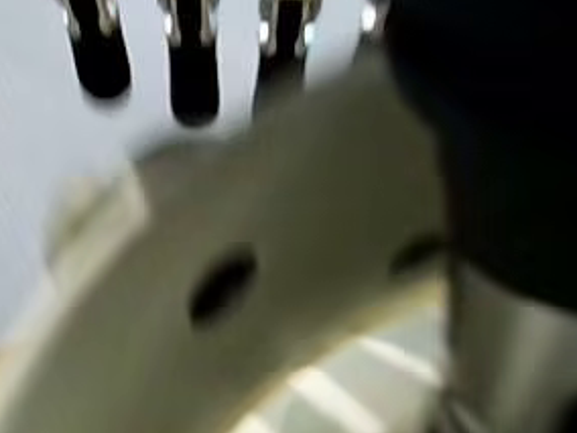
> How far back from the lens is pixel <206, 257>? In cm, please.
9.5 cm
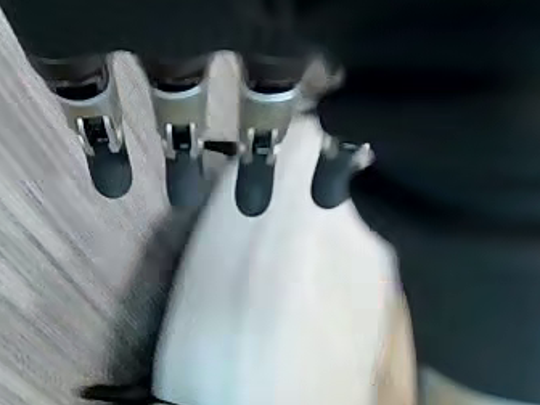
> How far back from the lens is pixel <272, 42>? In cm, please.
7.7 cm
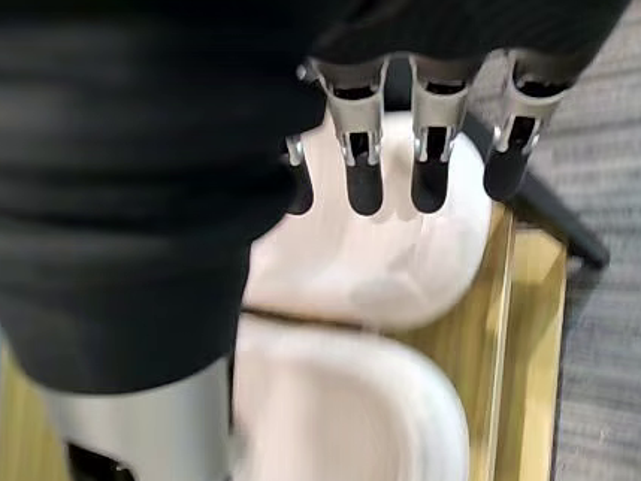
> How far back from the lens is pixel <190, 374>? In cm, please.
6.6 cm
